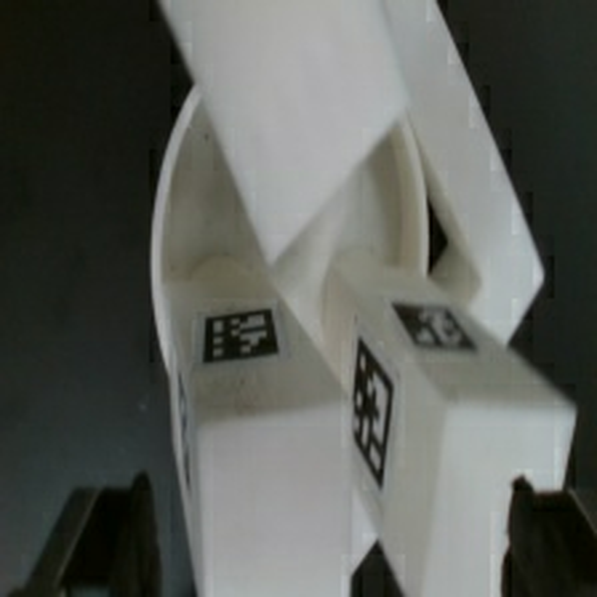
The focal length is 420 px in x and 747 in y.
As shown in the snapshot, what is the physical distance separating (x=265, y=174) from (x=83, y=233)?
11.8cm

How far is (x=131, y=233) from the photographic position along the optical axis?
17.2 cm

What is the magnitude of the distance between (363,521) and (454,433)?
0.087 m

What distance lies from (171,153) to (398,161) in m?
0.085

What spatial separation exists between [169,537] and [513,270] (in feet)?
0.548

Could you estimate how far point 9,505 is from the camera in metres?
0.187

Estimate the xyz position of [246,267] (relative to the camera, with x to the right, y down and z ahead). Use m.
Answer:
(-0.022, -0.006, 0.168)

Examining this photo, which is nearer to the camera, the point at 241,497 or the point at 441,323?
the point at 241,497

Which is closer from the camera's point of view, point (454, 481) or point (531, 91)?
point (454, 481)

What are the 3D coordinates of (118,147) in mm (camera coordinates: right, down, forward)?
(-72, -32, 165)

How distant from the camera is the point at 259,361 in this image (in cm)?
10.9

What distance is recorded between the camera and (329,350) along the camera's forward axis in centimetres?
16.6

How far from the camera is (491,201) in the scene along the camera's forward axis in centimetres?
16.0

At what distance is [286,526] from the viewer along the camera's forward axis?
95mm

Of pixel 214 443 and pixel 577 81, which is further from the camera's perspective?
pixel 577 81

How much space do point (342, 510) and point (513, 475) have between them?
0.044 metres

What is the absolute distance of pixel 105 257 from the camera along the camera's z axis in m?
0.172

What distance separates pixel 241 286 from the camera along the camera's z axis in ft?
0.495

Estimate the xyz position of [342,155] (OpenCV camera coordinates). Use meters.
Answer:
(0.008, -0.016, 0.084)

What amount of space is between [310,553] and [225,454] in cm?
2.4

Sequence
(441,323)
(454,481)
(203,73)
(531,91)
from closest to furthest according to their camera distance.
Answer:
(203,73)
(454,481)
(441,323)
(531,91)

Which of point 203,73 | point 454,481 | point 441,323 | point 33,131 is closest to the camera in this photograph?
point 203,73

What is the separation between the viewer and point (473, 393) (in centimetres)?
10.5
